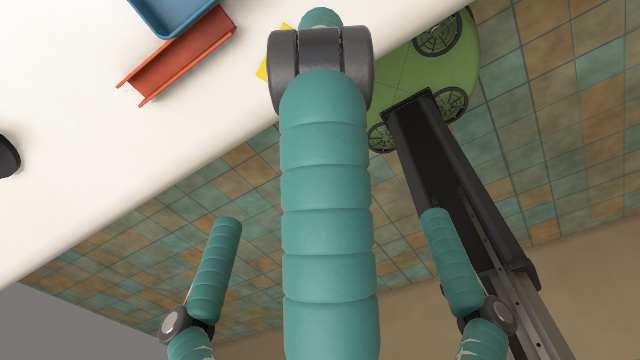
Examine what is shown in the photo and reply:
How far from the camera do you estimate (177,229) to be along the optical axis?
1788mm

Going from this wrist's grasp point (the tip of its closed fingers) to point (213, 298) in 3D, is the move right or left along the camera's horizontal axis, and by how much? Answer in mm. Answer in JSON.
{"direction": "left", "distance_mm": 45}

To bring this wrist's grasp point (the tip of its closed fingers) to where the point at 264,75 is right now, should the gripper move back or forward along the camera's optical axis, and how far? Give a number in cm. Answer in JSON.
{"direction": "forward", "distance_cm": 18.2}

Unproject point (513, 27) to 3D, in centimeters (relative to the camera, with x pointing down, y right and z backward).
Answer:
(-53.6, 68.0, -108.2)

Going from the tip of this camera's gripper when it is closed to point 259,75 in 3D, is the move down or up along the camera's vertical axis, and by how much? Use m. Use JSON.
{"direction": "up", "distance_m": 0.104}

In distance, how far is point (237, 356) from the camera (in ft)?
8.813

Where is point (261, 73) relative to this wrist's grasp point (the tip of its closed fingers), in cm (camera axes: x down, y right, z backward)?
(-10.6, -6.3, -18.1)

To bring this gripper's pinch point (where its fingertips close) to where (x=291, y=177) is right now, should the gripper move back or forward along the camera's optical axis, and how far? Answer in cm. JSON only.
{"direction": "back", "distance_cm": 9.0}

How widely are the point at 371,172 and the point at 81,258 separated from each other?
1912 millimetres

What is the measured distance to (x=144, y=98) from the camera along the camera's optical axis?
0.326 m

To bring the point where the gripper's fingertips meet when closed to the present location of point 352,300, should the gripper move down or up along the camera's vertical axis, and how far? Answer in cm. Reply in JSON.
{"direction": "down", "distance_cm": 1.8}

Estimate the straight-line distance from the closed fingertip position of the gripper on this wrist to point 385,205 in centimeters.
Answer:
158.6

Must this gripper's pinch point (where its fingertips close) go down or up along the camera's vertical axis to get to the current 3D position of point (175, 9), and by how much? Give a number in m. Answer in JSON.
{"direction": "up", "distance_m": 0.139}

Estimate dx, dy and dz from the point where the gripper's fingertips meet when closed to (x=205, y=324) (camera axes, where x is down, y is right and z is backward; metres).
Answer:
(0.058, -0.047, 0.015)

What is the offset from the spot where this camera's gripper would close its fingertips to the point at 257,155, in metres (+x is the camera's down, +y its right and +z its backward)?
(-0.112, -0.296, -1.308)

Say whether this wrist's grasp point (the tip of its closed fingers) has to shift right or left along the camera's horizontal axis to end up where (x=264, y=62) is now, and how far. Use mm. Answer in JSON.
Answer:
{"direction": "left", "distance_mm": 59}

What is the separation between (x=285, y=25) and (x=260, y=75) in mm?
55

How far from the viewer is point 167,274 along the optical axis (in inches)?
82.70

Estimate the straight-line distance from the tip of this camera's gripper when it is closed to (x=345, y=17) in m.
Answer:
0.209
